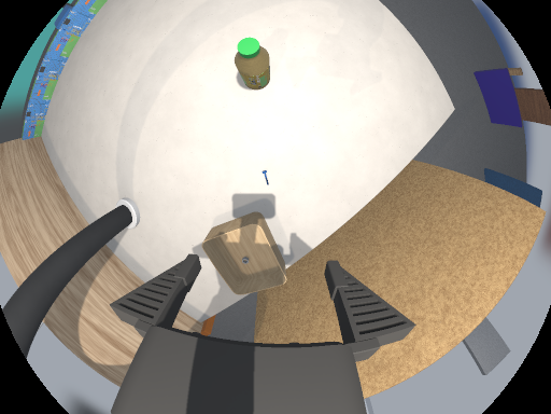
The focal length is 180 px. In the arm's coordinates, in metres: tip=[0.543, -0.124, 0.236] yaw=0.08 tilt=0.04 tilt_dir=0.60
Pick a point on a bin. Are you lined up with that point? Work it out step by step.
Bin: pixel (248, 247)
Going straight down, the gripper lands at: (268, 178)
Error right in the picture: about -0.051 m
Error up in the picture: about -0.172 m
Picture right, in the arm's axes = (cos(yaw), sin(yaw)) = (cos(0.08), sin(0.08)) = (0.997, 0.080)
Picture up, in the arm's axes = (-sin(yaw), cos(yaw)) = (-0.080, 0.997)
Move = error right * picture right + error up * picture up = -0.051 * (0.997, 0.080) + (-0.172) * (-0.080, 0.997) = (-0.037, -0.176) m
Target = tip + move = (0.543, -0.124) + (-0.037, -0.176) = (0.506, -0.300) m
Distance to move = sqrt((-0.037)^2 + (-0.176)^2) = 0.180 m
Lined up (within 0.02 m)? 0.180 >= 0.02, so no
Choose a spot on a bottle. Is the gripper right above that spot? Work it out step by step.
Bottle: pixel (253, 64)
Going straight down, the gripper lands at: (268, 178)
Error right in the picture: about -0.022 m
Error up in the picture: about 0.197 m
Picture right, in the arm's axes = (cos(yaw), sin(yaw)) = (cos(0.08), sin(0.08)) = (0.997, 0.080)
Picture up, in the arm's axes = (-sin(yaw), cos(yaw)) = (-0.080, 0.997)
Move = error right * picture right + error up * picture up = -0.022 * (0.997, 0.080) + 0.197 * (-0.080, 0.997) = (-0.038, 0.195) m
Target = tip + move = (0.543, -0.124) + (-0.038, 0.195) = (0.505, 0.071) m
Distance to move = sqrt((-0.038)^2 + 0.195^2) = 0.199 m
Lined up (within 0.02 m)? 0.199 >= 0.02, so no
